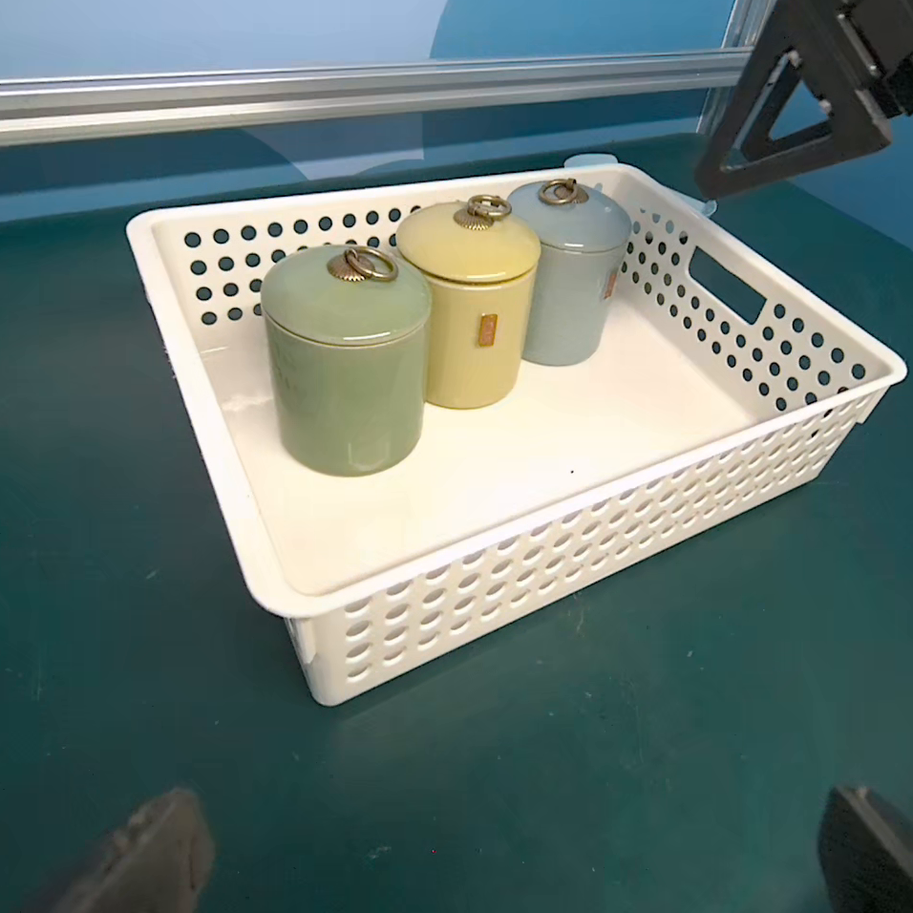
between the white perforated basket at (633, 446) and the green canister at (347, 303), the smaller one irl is the green canister.
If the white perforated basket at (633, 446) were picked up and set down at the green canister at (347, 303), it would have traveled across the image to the left.
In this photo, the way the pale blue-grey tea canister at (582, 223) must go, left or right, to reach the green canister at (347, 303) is left.
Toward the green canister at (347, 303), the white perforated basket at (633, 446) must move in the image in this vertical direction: up.
